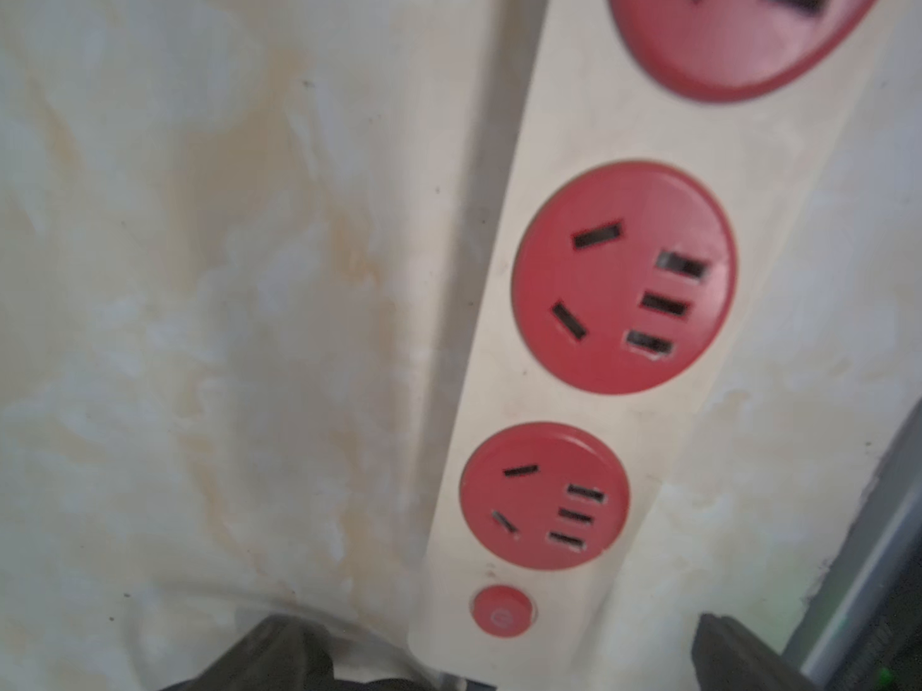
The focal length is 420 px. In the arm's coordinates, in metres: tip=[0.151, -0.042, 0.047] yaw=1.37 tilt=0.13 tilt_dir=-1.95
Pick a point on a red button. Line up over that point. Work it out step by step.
Red button: pixel (502, 611)
Going straight down, the gripper lands at: (488, 587)
Gap right in the picture ≈ 0.004 m
Gap up in the picture ≈ -0.007 m
Picture right, in the arm's axes = (cos(yaw), sin(yaw)) = (cos(1.37), sin(1.37)) = (0.199, 0.980)
Picture up, in the arm's axes = (-sin(yaw), cos(yaw)) = (-0.980, 0.199)
Move = gap right * picture right + gap up * picture up = 0.004 * (0.199, 0.980) + (-0.007) * (-0.980, 0.199) = (0.008, 0.003) m
Goal = tip + move = (0.151, -0.042) + (0.008, 0.003) = (0.159, -0.039) m
Length of the move = sqrt(0.008^2 + 0.003^2) = 0.009 m
Lined up already (within 0.02 m)? 0.009 < 0.02, so yes
